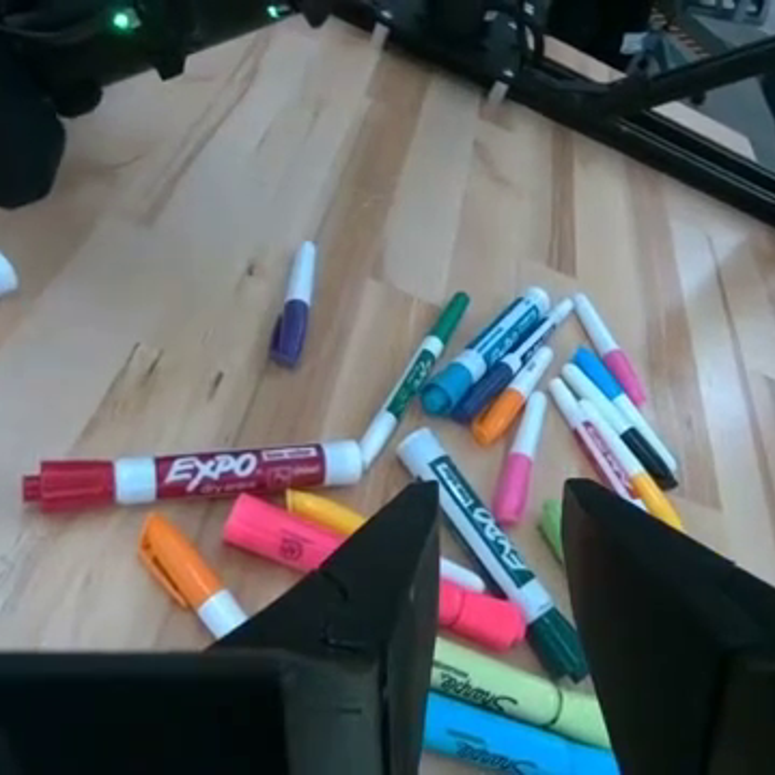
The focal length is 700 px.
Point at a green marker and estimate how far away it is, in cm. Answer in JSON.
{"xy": [552, 636], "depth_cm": 28.0}
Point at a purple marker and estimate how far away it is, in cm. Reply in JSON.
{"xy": [293, 321], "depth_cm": 33.0}
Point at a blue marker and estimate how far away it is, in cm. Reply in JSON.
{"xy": [509, 330], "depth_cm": 38.1}
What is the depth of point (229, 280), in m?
0.345
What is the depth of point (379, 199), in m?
0.436
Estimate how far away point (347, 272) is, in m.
0.382
